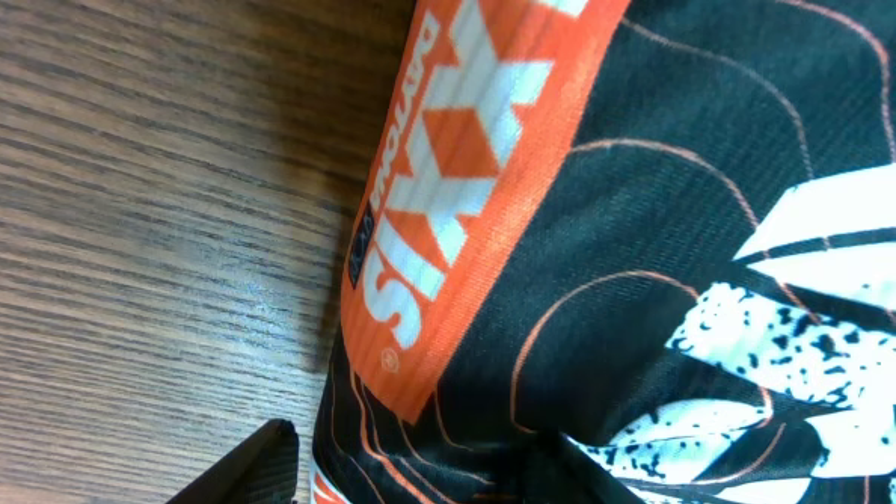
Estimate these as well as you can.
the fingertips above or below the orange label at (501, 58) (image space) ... below
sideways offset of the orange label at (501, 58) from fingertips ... 1.1 centimetres right
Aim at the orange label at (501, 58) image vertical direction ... up
